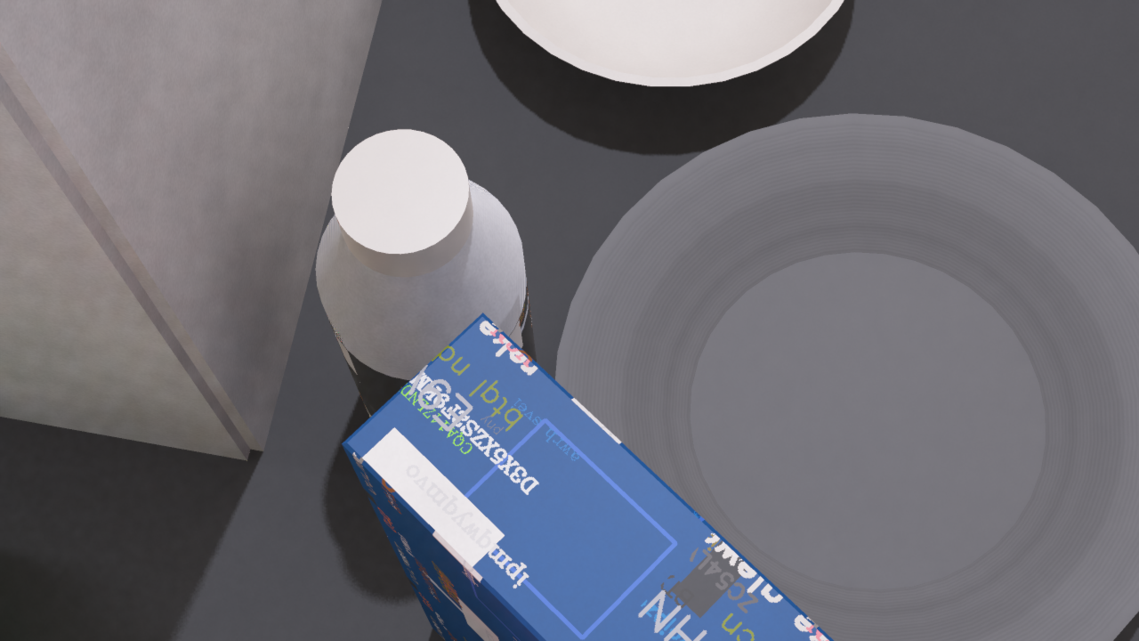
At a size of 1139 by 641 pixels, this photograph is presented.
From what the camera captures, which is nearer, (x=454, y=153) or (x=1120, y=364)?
(x=454, y=153)

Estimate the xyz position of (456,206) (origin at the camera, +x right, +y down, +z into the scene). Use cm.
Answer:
(-2.4, -2.5, 37.6)

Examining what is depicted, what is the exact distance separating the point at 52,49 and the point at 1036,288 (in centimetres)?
30.0

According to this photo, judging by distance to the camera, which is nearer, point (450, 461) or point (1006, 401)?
point (450, 461)

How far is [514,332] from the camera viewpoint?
1.394 feet

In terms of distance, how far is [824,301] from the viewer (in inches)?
19.87

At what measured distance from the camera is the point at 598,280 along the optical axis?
49.4cm

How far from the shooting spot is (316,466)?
1.622 ft

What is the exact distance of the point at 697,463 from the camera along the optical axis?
0.488m

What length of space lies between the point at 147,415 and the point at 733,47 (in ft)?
0.677

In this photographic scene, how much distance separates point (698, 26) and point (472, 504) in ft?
0.871

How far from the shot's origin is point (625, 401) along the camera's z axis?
487mm

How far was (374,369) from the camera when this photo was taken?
0.420 m

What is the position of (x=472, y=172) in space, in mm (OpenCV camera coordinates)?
(-29, -45, 527)

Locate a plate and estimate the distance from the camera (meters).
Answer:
(882,376), 0.496 meters

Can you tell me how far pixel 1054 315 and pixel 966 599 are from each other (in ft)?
0.287

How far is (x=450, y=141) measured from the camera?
53.1 centimetres

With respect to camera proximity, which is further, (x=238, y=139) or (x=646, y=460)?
(x=646, y=460)
